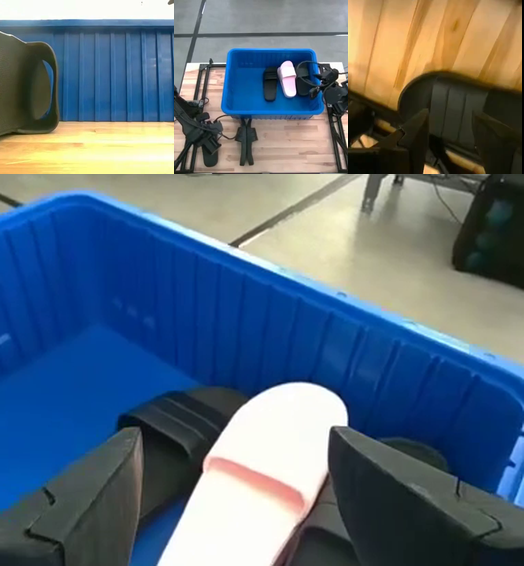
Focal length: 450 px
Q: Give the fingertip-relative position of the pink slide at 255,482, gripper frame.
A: Move the gripper 3.3 cm right, 16.4 cm down and 22.2 cm forward.
